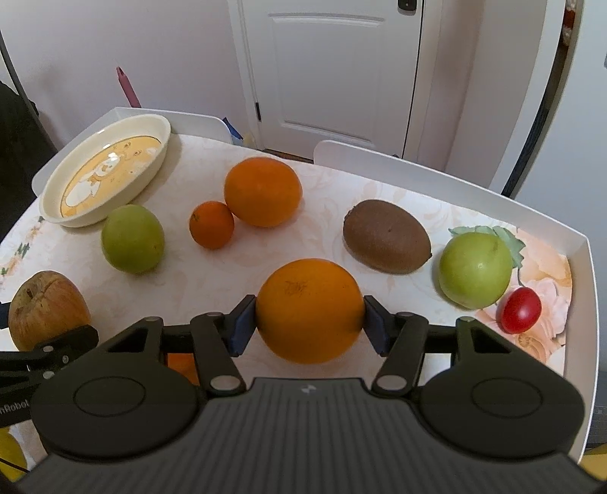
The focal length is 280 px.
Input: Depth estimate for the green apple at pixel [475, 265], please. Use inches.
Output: Around 5.9 in.
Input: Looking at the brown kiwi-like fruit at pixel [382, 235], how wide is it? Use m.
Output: 0.046 m wide.
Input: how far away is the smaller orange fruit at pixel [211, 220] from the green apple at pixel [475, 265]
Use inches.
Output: Estimated: 7.2 in.
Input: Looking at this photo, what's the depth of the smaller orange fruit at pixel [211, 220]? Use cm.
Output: It's about 20.1 cm away.
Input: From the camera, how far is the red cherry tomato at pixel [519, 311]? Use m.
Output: 0.148 m.
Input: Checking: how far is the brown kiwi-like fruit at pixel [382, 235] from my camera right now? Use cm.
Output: 18.1 cm.
